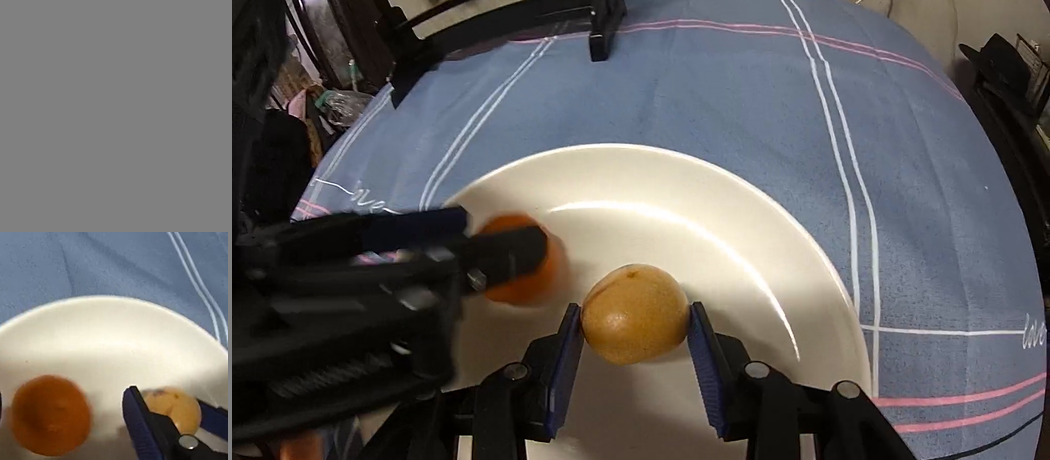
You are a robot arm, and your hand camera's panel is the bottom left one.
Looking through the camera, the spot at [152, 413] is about 101 mm away.
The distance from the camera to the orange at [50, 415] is 115 mm.
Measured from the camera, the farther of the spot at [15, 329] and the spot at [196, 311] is the spot at [196, 311].
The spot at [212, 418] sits 158 mm from the camera.
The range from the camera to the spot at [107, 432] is 169 mm.
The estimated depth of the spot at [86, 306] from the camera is 171 mm.
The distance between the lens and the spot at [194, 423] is 146 mm.
